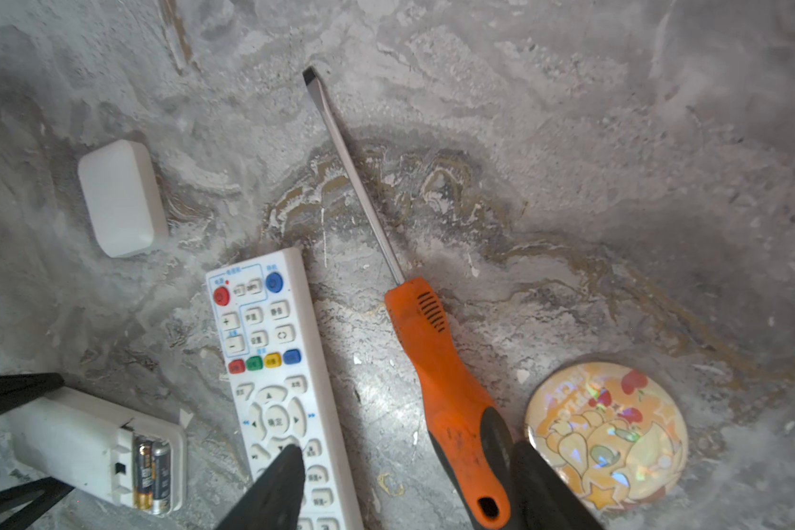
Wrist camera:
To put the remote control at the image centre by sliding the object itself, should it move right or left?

right

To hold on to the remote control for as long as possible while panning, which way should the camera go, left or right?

left

